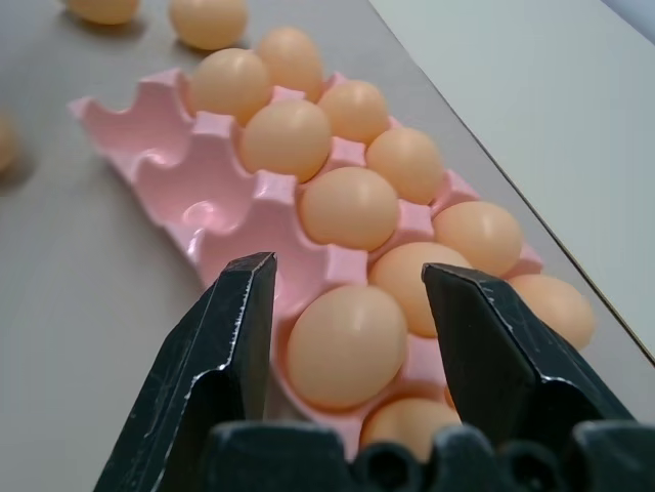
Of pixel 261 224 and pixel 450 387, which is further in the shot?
pixel 261 224

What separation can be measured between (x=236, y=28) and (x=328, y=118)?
0.370ft

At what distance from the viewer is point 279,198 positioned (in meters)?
0.17

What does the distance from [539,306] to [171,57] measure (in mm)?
247

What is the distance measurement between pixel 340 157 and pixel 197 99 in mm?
75

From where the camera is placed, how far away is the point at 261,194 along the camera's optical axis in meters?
0.17

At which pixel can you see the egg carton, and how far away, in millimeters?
(220,200), 185 millimeters

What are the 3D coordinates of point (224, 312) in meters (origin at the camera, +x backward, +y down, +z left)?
(-0.067, 0.011, 0.016)

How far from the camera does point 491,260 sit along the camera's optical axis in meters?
0.18

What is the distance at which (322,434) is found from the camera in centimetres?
5.5

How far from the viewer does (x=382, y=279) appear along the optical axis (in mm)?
157

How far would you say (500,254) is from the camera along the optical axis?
0.18 m

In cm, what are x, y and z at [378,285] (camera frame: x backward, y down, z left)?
(-15.6, 1.6, -2.1)

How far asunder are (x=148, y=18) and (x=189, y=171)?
151 mm

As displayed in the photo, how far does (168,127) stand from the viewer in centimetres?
19.9

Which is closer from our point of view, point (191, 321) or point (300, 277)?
point (191, 321)

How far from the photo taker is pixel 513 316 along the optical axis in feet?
0.23

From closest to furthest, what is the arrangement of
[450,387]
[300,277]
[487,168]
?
[450,387], [300,277], [487,168]
